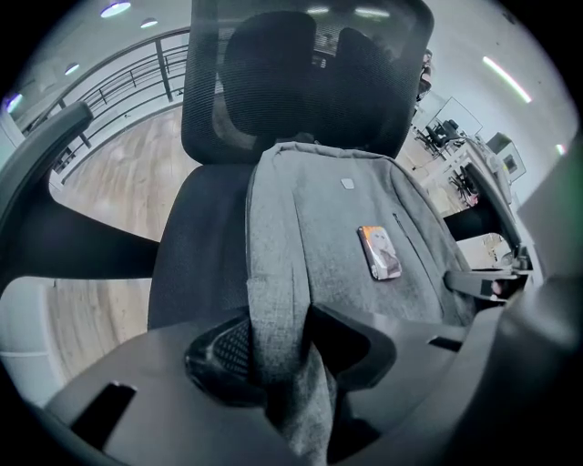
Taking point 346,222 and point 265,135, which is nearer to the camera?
point 346,222

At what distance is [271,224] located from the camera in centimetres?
11.6

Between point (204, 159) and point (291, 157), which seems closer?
point (291, 157)

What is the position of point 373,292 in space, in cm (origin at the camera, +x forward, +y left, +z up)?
(12.3, -8.5, -5.9)

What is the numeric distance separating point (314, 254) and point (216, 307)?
111 millimetres

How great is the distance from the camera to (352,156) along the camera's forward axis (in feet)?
0.774

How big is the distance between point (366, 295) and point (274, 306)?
0.095 m

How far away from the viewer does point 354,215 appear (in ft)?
0.537

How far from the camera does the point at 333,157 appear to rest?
228 mm

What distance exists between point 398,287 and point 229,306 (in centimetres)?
18.5

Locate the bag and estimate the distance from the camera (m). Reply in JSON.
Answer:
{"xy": [346, 219], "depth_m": 0.153}

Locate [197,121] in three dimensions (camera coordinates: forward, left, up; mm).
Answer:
(159, 153, 185)

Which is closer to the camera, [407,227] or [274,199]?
[274,199]

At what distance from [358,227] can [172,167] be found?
110.6 cm

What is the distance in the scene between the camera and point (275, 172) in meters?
0.147

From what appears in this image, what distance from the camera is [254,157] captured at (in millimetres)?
235

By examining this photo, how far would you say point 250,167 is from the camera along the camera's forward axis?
225 mm

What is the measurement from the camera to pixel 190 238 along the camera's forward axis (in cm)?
14.6

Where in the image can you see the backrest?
(274, 83)
